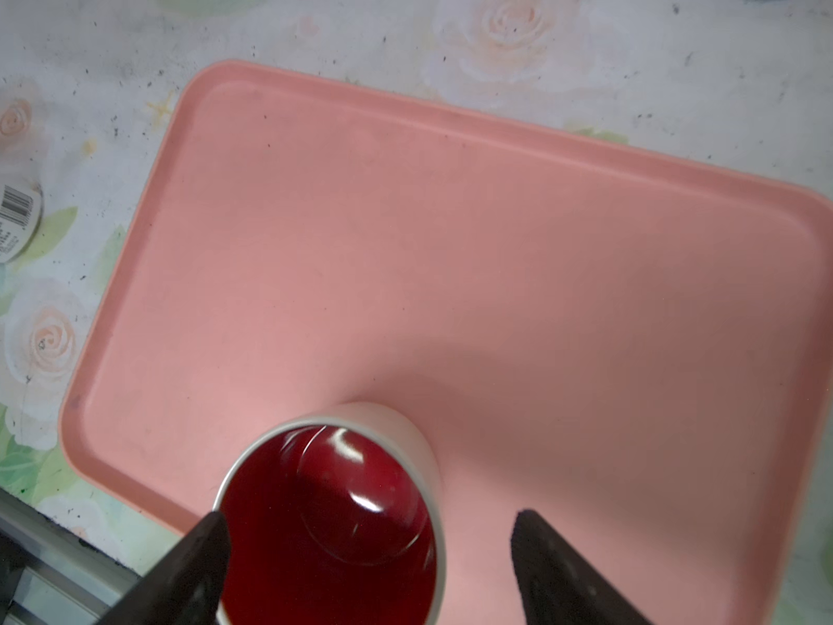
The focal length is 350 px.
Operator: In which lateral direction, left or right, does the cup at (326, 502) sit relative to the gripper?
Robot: left
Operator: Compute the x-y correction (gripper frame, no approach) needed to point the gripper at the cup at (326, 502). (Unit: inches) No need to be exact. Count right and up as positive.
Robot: (-1, -3)
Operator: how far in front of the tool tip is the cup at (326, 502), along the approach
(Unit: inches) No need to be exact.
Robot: 3
